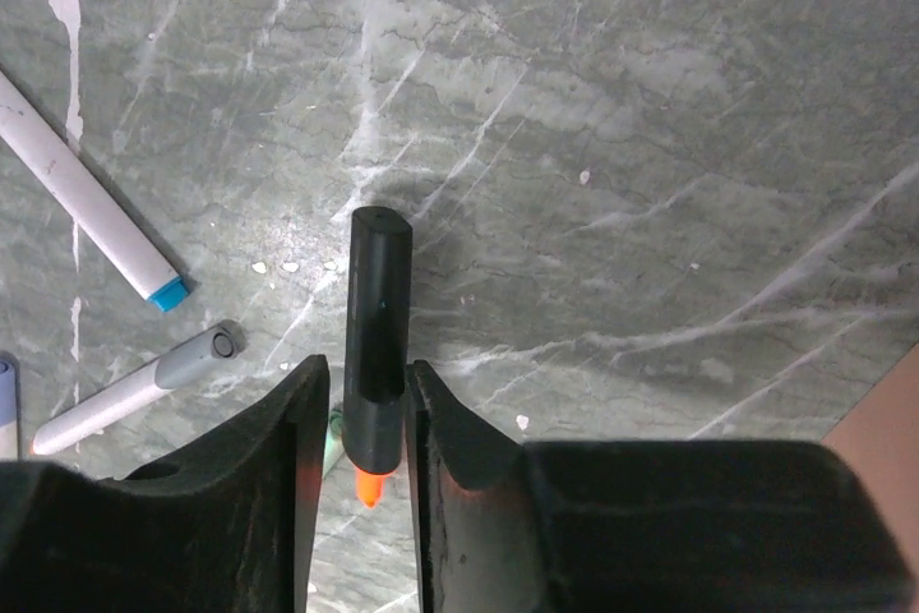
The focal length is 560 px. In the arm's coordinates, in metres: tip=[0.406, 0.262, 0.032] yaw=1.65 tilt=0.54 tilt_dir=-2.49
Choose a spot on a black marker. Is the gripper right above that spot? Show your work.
Black marker: pixel (378, 307)
Where the gripper would land: (366, 373)
Gap right in the picture ≈ 0.004 m
Gap up in the picture ≈ 0.021 m
Picture right, in the arm's axes = (cos(yaw), sin(yaw)) = (cos(1.65), sin(1.65)) = (-0.079, 0.997)
Picture up, in the arm's axes = (-sin(yaw), cos(yaw)) = (-0.997, -0.079)
Move = gap right × picture right + gap up × picture up = 0.004 × (-0.079, 0.997) + 0.021 × (-0.997, -0.079) = (-0.021, 0.002) m
New position = tip + move = (0.406, 0.262) + (-0.021, 0.002) = (0.385, 0.264) m
Distance to move = √((-0.021)² + 0.002²) = 0.021 m
Lined up (within 0.02 m)? 0.021 ≥ 0.02, so no
